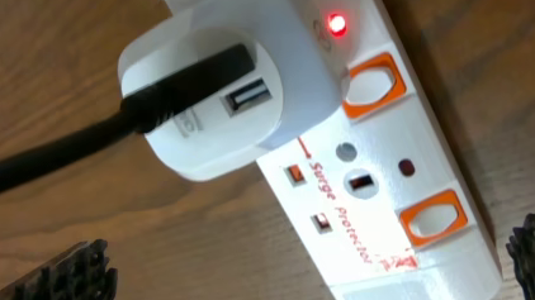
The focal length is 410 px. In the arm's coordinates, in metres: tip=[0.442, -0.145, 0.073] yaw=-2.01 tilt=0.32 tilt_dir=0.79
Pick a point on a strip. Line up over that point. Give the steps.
Strip: at (402, 229)
Where the gripper would land: (345, 161)
Gap right in the picture ≈ 0.021 m
Gap up in the picture ≈ -0.024 m
Picture right, in the arm's axes = (cos(yaw), sin(yaw)) = (cos(-2.01), sin(-2.01)) = (-0.425, -0.905)
Picture up, in the arm's axes = (-sin(yaw), cos(yaw)) = (0.905, -0.425)
Move = gap right × picture right + gap up × picture up = 0.021 × (-0.425, -0.905) + (-0.024) × (0.905, -0.425) = (-0.031, -0.009) m
New position = tip + move = (0.442, -0.145) + (-0.031, -0.009) = (0.411, -0.154) m
Distance to move = √((-0.031)² + (-0.009)²) = 0.032 m
Lined up before the move (within 0.02 m)? 0.032 ≥ 0.02, so no
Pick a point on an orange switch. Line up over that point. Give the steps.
Orange switch: at (375, 81)
Where the gripper would land: (345, 161)
Gap right in the picture ≈ 0.008 m
Gap up in the picture ≈ 0.029 m
Picture right, in the arm's axes = (cos(yaw), sin(yaw)) = (cos(-2.01), sin(-2.01)) = (-0.425, -0.905)
Picture up, in the arm's axes = (-sin(yaw), cos(yaw)) = (0.905, -0.425)
Move = gap right × picture right + gap up × picture up = 0.008 × (-0.425, -0.905) + 0.029 × (0.905, -0.425) = (0.023, -0.020) m
New position = tip + move = (0.442, -0.145) + (0.023, -0.020) = (0.465, -0.165) m
Distance to move = √(0.023² + (-0.020)²) = 0.030 m
Lined up before the move (within 0.02 m)? 0.030 ≥ 0.02, so no
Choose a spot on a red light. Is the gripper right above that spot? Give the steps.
Red light: at (336, 22)
Where the gripper would land: (345, 161)
Gap right in the picture ≈ -0.006 m
Gap up in the picture ≈ 0.049 m
Picture right, in the arm's axes = (cos(yaw), sin(yaw)) = (cos(-2.01), sin(-2.01)) = (-0.425, -0.905)
Picture up, in the arm's axes = (-sin(yaw), cos(yaw)) = (0.905, -0.425)
Move = gap right × picture right + gap up × picture up = -0.006 × (-0.425, -0.905) + 0.049 × (0.905, -0.425) = (0.047, -0.015) m
New position = tip + move = (0.442, -0.145) + (0.047, -0.015) = (0.489, -0.160) m
Distance to move = √(0.047² + (-0.015)²) = 0.049 m
Lined up (within 0.02 m)? 0.049 ≥ 0.02, so no
